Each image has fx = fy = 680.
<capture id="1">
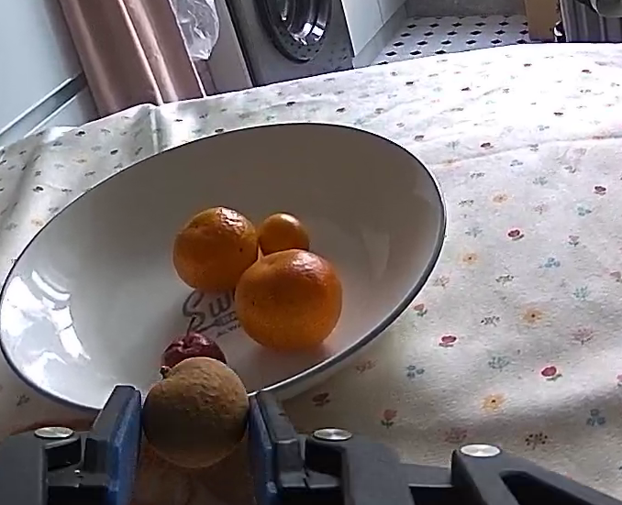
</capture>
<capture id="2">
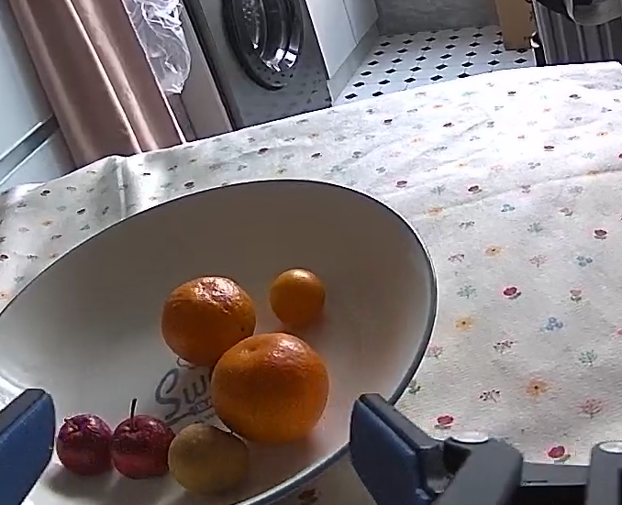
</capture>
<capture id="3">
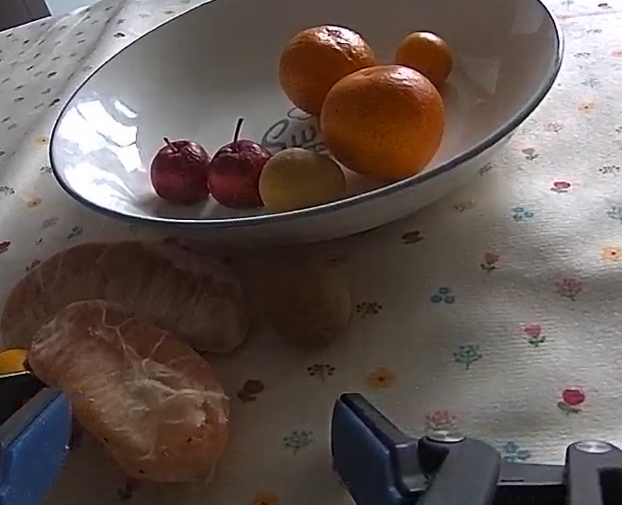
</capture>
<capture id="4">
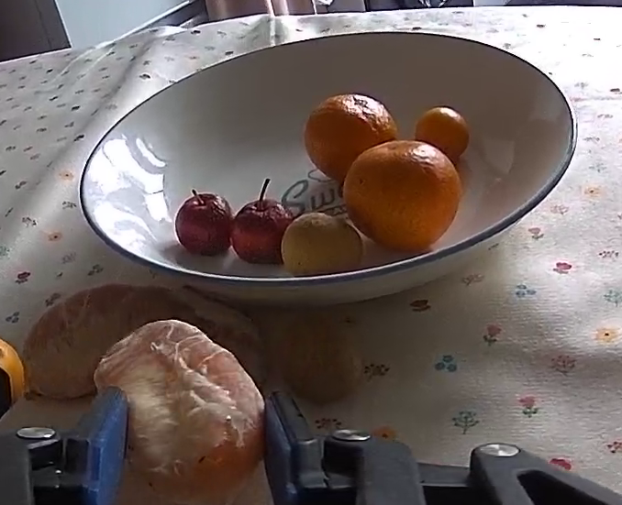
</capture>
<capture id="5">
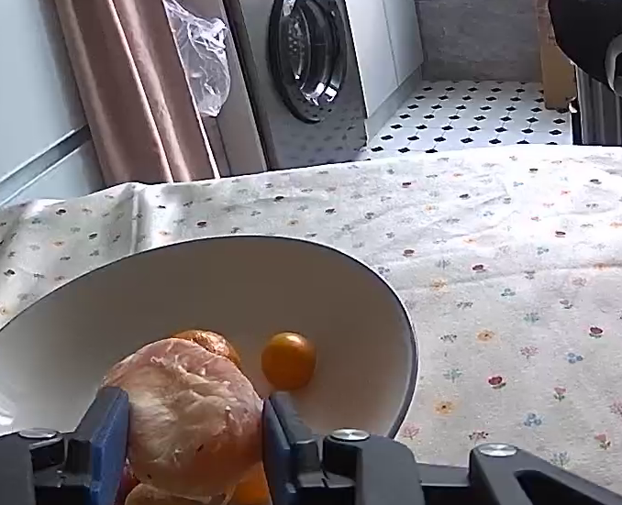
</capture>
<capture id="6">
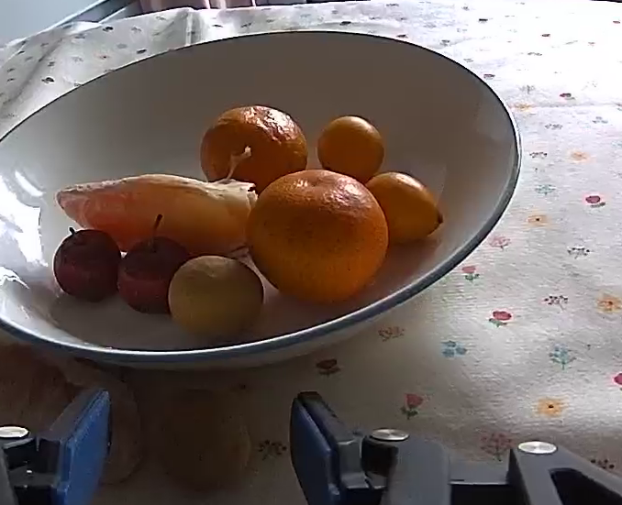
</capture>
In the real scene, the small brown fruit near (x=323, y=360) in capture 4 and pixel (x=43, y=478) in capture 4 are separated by 123 mm, point to point.
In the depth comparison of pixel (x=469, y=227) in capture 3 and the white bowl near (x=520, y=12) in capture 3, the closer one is pixel (x=469, y=227) in capture 3.
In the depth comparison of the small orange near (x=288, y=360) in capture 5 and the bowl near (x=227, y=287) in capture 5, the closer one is the small orange.
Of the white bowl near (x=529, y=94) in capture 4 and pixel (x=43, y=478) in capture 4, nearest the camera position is pixel (x=43, y=478) in capture 4.
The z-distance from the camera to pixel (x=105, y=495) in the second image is 239 mm.
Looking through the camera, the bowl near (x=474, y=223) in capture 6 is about 190 mm away.
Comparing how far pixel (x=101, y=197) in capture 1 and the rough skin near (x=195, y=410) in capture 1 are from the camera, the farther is pixel (x=101, y=197) in capture 1.
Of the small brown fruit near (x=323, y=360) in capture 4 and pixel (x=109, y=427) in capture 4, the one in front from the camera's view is pixel (x=109, y=427) in capture 4.
